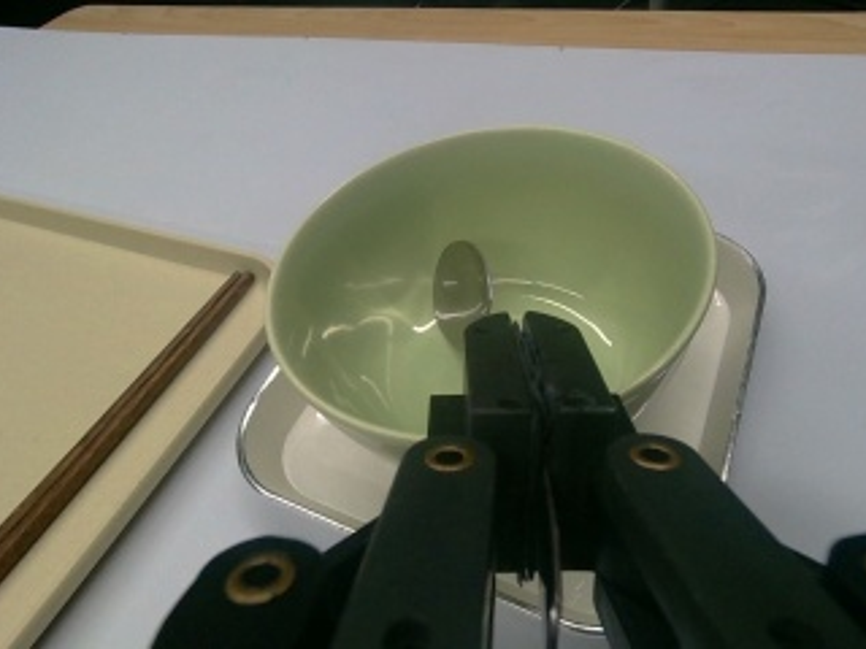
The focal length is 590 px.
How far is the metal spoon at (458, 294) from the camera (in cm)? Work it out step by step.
Actual size: about 1.9 cm
Opposite edges: (434, 294), (488, 294)
Apparent size = 488 - 434 = 54 px
Depth = focal length * actual size / apparent size = 590 * 1.9 / 54 = 20.8 cm
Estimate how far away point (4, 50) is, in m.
0.537
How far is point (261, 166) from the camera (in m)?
0.337
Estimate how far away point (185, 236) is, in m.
0.281
